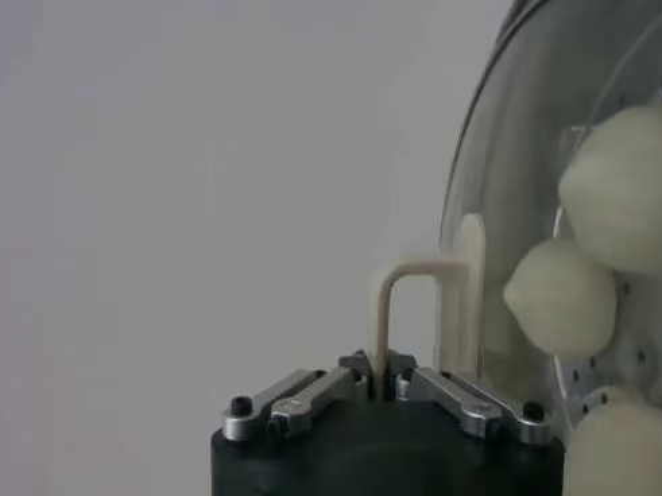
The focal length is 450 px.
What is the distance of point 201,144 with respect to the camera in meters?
0.475

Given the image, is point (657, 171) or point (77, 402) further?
point (77, 402)

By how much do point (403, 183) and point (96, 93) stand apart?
0.339 m

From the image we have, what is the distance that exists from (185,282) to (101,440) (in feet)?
0.660

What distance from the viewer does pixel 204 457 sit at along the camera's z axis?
1.628 ft

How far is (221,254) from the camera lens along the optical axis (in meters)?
0.481

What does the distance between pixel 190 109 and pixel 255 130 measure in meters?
0.071

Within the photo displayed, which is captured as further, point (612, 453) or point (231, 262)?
point (231, 262)

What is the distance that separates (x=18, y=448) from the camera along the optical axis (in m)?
0.507

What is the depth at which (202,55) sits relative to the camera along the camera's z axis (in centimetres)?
47.0

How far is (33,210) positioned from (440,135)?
0.443 m

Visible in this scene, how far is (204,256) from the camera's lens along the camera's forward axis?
0.482 meters

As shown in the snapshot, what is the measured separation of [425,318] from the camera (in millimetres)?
483

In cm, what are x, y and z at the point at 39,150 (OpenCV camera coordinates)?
(-30.9, -10.4, 48.8)

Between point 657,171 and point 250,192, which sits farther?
point 250,192

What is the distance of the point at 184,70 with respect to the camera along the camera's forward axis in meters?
0.472

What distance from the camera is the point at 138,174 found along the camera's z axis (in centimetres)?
48.3

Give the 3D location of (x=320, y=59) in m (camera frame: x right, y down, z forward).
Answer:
(-0.011, -0.197, 0.466)

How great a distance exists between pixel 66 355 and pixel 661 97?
0.571 meters

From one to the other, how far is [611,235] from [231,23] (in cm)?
42.3

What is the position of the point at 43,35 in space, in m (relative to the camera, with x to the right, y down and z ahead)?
(-0.300, -0.222, 0.480)
